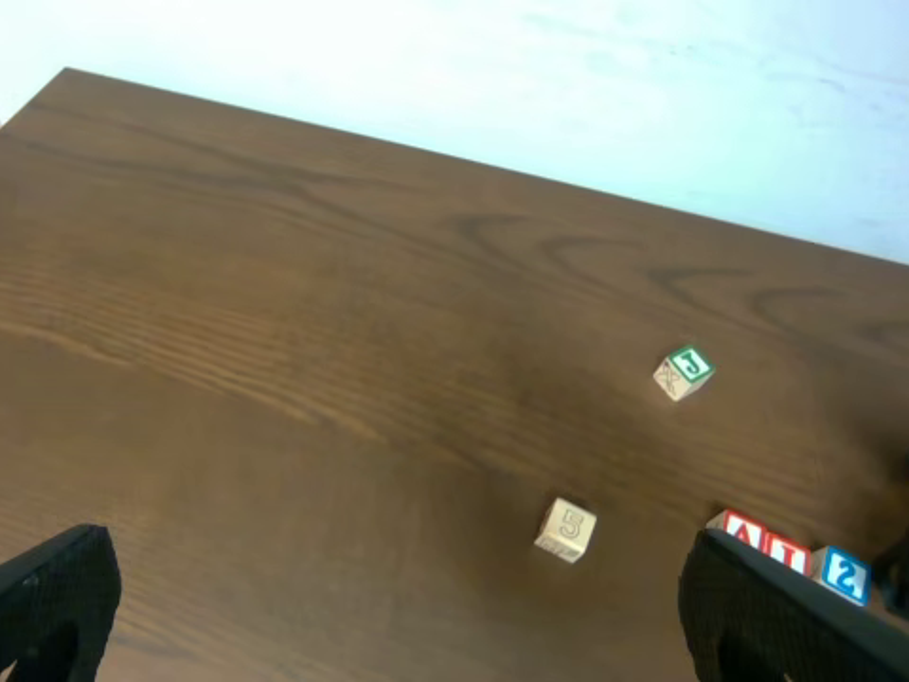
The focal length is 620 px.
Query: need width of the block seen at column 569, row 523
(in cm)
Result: 3.3
